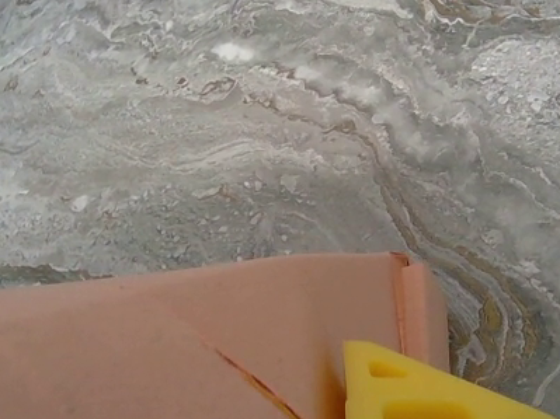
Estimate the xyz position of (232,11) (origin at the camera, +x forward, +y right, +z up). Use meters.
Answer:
(0.319, -0.028, 0.117)

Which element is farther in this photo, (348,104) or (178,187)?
(178,187)

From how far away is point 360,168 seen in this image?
0.720 feet

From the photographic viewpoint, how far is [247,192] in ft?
0.799

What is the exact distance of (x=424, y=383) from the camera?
7.7 cm

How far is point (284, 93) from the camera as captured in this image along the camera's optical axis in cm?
26.3

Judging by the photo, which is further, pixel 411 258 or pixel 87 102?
pixel 87 102

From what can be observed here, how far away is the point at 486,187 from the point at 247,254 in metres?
0.097

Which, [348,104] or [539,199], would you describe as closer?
[539,199]

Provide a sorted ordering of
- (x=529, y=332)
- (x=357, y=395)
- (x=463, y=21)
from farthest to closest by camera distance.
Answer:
1. (x=463, y=21)
2. (x=529, y=332)
3. (x=357, y=395)

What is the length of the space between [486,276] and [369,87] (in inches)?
4.05

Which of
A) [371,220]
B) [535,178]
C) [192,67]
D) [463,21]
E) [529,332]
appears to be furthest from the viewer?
[192,67]

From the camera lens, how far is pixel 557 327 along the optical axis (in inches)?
6.18

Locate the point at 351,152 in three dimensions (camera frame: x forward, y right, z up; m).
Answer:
(0.226, 0.030, 0.024)

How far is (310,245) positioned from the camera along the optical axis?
0.703ft

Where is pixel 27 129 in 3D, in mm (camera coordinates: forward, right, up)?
(365, -163, 52)

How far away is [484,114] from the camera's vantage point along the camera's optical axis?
0.666 ft

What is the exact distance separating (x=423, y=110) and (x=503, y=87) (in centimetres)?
3.2

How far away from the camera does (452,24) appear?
0.764ft

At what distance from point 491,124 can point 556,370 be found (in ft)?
0.299

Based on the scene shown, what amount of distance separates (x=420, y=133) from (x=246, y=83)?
0.346 ft

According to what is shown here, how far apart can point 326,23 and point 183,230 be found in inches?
4.97

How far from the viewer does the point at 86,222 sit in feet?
0.945
